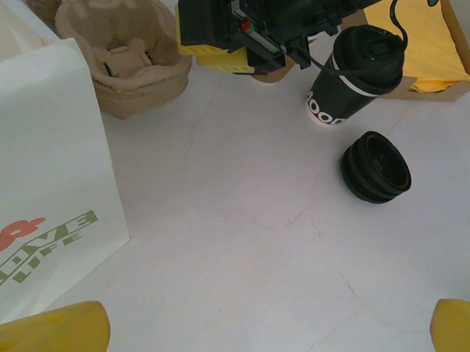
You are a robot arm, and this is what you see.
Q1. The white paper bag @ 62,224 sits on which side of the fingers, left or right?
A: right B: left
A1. B

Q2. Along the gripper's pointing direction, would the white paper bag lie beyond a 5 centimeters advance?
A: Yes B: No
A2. A

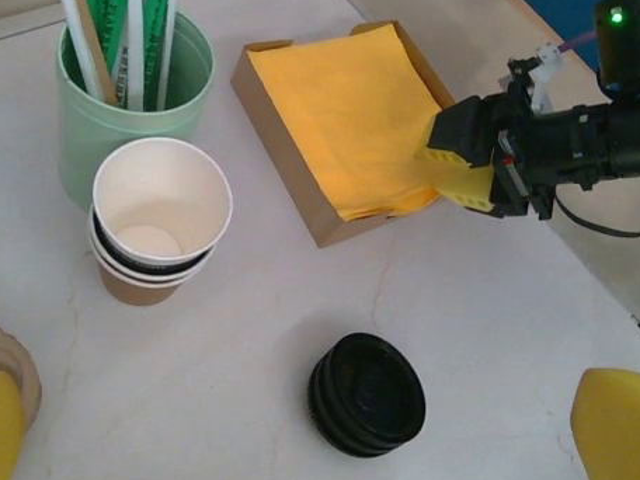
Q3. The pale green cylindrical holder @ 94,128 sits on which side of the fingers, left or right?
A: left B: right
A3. A

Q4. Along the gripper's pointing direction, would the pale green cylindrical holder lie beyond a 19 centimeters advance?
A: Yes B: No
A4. A

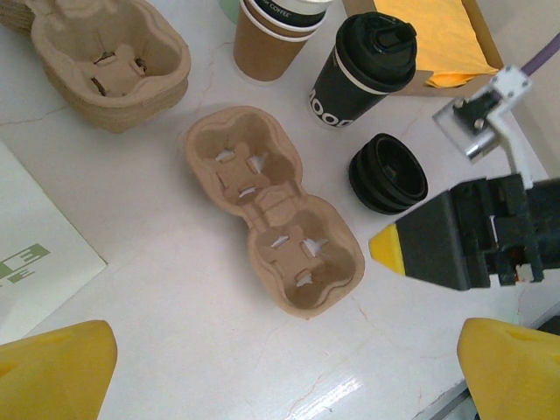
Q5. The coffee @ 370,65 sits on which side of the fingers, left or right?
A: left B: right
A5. B

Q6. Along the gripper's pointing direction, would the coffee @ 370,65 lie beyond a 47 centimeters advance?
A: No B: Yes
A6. A

